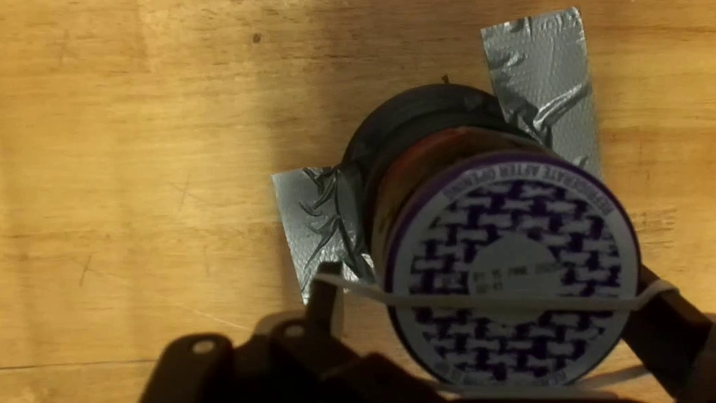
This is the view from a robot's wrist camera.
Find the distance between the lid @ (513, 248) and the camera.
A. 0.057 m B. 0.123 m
B
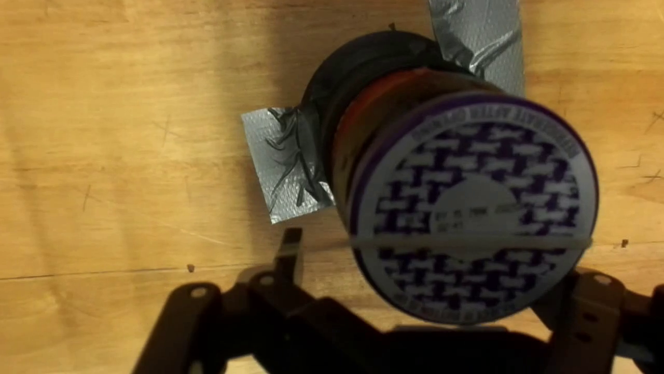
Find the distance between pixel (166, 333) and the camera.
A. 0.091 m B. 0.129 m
A
